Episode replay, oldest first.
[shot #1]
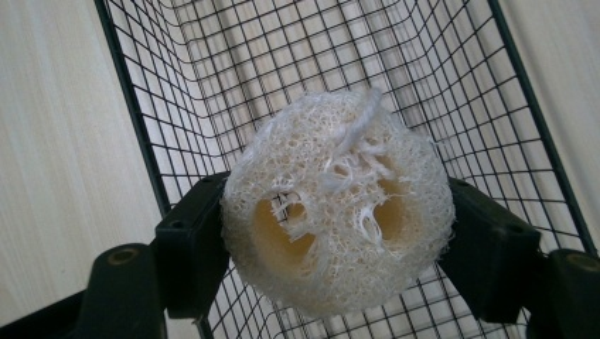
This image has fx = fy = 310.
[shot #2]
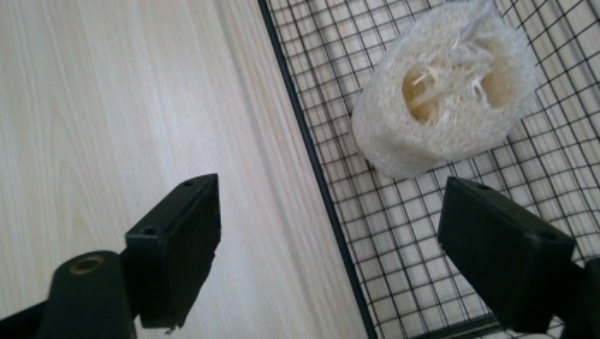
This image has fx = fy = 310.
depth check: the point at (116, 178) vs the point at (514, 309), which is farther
point at (116, 178)
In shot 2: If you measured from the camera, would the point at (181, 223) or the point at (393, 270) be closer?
point at (181, 223)
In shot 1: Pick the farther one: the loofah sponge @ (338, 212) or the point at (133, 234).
point at (133, 234)
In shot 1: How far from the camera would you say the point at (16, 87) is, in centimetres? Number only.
21.2
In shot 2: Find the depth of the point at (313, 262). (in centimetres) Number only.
19.8
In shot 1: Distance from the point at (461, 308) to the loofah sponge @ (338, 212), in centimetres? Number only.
16.0
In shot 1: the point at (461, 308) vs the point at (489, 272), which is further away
point at (461, 308)
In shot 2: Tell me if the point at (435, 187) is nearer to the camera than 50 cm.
Yes
